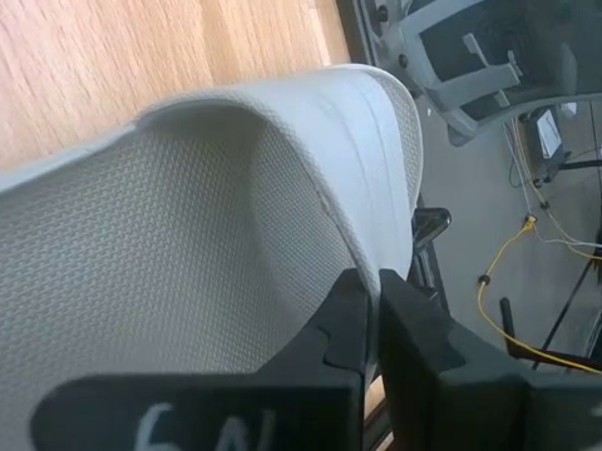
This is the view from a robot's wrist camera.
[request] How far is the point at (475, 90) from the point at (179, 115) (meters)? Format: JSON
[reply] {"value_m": 1.29}
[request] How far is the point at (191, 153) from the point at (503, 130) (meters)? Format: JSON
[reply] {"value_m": 2.87}
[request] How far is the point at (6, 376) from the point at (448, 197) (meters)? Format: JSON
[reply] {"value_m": 2.20}
